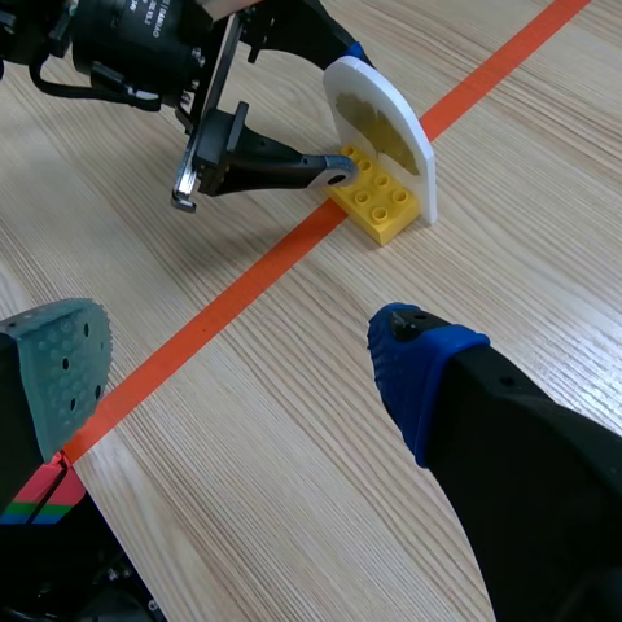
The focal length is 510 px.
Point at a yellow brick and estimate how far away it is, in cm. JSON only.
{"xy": [377, 201], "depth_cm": 31.3}
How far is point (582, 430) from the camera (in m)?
0.07
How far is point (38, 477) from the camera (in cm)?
30.3
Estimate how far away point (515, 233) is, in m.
0.31
